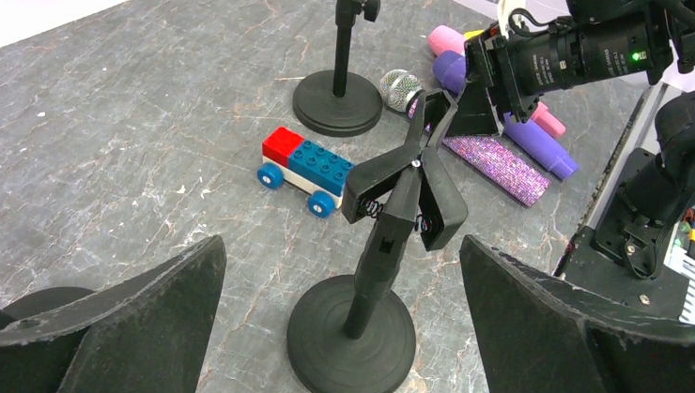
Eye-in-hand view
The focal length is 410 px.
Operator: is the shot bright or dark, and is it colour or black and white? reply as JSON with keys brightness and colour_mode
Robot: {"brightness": "bright", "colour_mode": "colour"}
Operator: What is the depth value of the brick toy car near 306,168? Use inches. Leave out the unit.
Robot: 15.7
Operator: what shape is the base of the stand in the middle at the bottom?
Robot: It's a round, flat disc.
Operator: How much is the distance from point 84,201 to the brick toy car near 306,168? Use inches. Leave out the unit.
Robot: 8.8
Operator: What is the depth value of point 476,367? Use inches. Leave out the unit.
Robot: 13.6
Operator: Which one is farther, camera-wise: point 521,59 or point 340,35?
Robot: point 340,35
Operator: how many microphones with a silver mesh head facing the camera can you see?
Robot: There is one.
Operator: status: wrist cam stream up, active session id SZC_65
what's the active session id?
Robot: The active session id is SZC_65.
